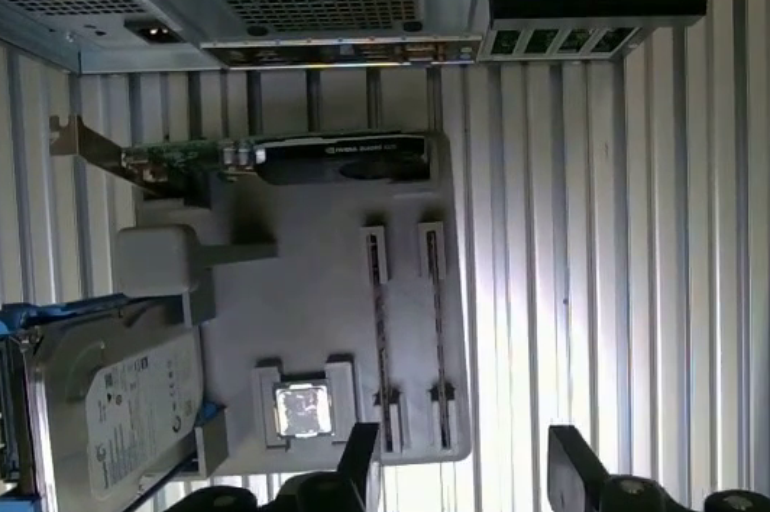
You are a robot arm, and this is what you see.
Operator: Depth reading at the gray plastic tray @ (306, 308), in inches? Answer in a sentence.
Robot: In this image, the depth of the gray plastic tray @ (306, 308) is roughly 14.6 inches.
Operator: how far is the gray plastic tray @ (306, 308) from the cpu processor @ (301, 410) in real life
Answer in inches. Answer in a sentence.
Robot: As the crow flies, the cpu processor @ (301, 410) to the gray plastic tray @ (306, 308) is 2.5 inches.
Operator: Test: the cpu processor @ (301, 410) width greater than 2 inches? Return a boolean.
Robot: false
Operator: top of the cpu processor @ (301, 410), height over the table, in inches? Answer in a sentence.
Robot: Measured up from the table, the highest point of the cpu processor @ (301, 410) is at 0.8 inches.
